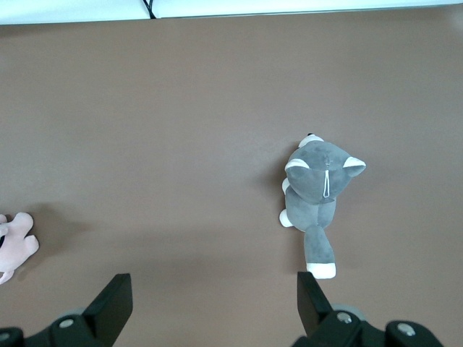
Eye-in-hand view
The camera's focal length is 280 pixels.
Q: Figure out the three-component gripper-frame offset to the toy located at (320,169). Reply in plain English.
A: Approximately 0.163 m to the right, 0.032 m up and 0.318 m forward.
